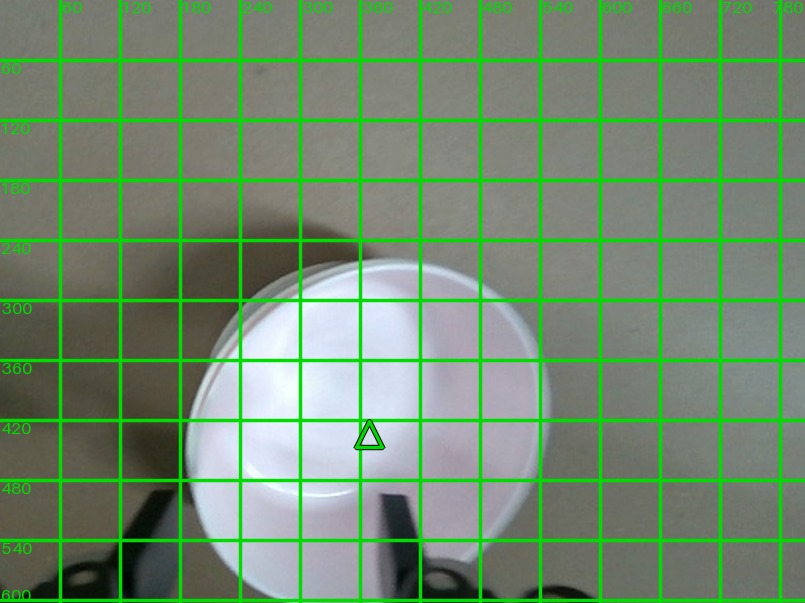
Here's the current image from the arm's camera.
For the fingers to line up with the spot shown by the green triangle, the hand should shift 3 cm to the right.
